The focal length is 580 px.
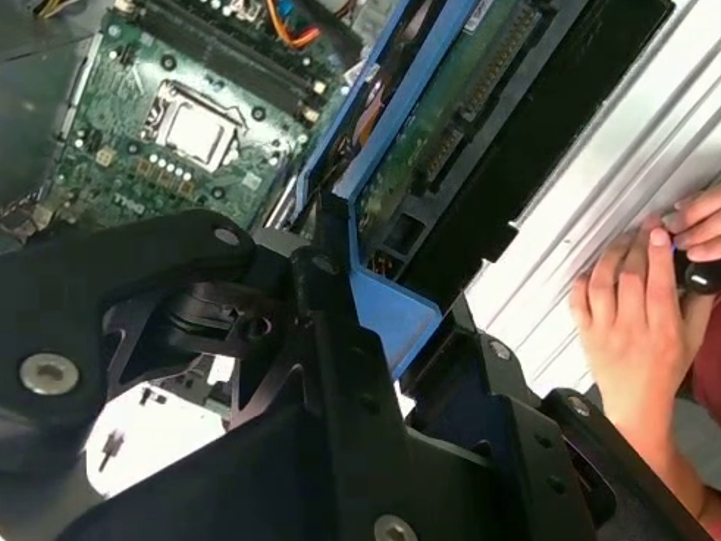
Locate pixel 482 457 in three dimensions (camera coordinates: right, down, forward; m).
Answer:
(0.020, 0.031, 0.097)

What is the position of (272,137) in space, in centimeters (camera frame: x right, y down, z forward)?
(-7.0, -10.5, 46.1)

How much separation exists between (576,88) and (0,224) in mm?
441

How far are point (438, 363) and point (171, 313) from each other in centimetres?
6.2

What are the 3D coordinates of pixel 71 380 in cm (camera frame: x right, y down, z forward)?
(-3.5, 1.3, 6.9)

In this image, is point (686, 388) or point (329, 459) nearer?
point (329, 459)

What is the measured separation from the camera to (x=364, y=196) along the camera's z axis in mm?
154

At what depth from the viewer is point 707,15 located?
0.44 m

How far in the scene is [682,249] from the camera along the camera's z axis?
1.592ft

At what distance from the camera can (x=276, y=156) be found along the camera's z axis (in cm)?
46.7

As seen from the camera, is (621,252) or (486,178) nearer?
(486,178)

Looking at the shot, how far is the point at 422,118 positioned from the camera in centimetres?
13.6

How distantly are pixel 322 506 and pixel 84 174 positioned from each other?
47.4 centimetres

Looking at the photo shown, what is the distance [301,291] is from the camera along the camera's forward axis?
0.11 meters

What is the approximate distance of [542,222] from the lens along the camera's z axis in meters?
0.52

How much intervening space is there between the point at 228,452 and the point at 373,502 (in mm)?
20

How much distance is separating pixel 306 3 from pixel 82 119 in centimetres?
21.1

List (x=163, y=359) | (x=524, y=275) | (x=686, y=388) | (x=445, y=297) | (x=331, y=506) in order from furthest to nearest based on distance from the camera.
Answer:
1. (x=686, y=388)
2. (x=524, y=275)
3. (x=445, y=297)
4. (x=163, y=359)
5. (x=331, y=506)

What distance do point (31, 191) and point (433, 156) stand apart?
450mm

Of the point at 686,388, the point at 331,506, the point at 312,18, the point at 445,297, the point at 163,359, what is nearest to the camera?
the point at 331,506

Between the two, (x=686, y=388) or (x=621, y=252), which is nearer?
(x=621, y=252)

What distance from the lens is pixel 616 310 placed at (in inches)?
20.32

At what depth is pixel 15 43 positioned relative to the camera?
0.35m
